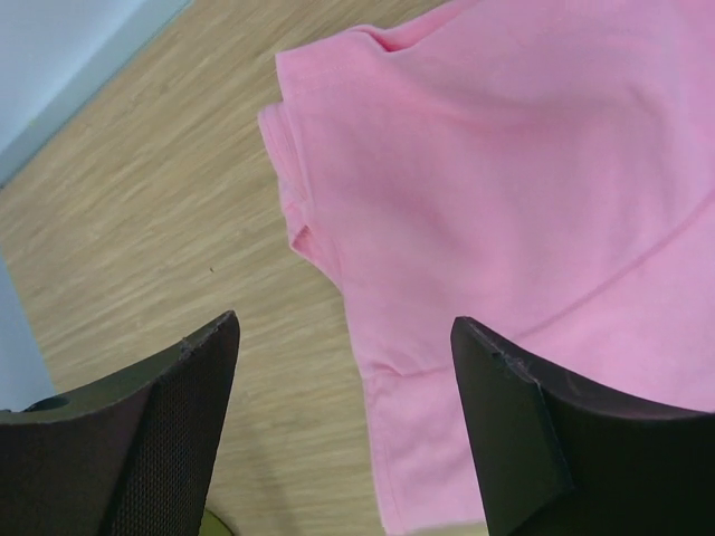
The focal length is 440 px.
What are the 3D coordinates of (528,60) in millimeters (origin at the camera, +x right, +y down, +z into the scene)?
(76, -93, 193)

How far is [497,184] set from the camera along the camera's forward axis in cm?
20.8

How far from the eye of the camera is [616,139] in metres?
0.184

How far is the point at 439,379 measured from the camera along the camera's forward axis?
0.784 ft

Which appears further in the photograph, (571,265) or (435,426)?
(435,426)

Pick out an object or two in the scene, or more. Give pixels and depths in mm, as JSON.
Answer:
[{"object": "pink t-shirt", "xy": [503, 168], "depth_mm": 206}]

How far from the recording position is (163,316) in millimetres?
331

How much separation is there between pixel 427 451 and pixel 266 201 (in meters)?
0.176

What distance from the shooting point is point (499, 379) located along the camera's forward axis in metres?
0.104

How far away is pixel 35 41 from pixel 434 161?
0.299 m

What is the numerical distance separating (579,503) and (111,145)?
0.363m

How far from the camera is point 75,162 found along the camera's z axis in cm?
34.8

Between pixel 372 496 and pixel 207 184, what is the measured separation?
22.7 cm

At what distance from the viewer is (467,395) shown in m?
0.131

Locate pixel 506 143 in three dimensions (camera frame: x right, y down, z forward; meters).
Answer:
(0.069, -0.059, 0.204)

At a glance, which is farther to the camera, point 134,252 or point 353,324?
point 134,252

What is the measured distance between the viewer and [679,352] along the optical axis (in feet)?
0.611
